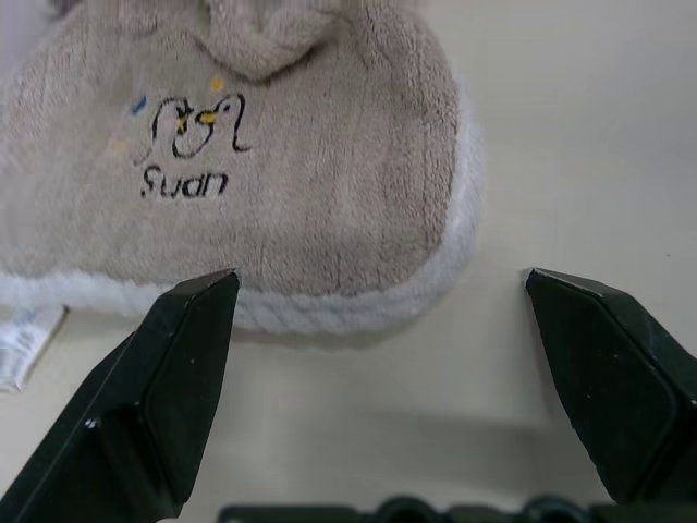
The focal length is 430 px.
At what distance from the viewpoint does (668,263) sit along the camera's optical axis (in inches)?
3.82

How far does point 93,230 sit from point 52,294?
0.03 meters

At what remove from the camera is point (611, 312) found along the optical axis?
73 millimetres

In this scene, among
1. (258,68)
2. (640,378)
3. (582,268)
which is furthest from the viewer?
(258,68)

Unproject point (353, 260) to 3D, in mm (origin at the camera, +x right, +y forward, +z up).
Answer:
(1, 106, 1)

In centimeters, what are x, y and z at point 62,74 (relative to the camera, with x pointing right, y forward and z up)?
(-10.7, 16.0, 7.1)

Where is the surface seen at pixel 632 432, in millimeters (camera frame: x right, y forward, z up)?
(45, 67, -27)

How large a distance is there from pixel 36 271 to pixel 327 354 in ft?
0.34

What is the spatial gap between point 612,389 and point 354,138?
0.271 feet

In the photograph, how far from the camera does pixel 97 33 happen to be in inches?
6.36

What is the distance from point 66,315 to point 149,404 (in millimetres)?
99

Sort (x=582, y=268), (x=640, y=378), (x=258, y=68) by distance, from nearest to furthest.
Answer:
1. (x=640, y=378)
2. (x=582, y=268)
3. (x=258, y=68)

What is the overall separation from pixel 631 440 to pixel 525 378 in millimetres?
29

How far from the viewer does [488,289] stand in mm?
103

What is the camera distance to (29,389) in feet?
0.46

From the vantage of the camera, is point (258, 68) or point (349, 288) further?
point (258, 68)

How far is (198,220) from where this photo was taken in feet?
0.40

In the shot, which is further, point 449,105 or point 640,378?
point 449,105

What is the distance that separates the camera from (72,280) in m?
0.13

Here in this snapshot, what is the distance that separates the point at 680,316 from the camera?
0.09 meters

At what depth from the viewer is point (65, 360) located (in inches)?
5.33

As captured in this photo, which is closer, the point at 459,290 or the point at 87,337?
the point at 459,290

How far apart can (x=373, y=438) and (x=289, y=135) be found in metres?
0.08
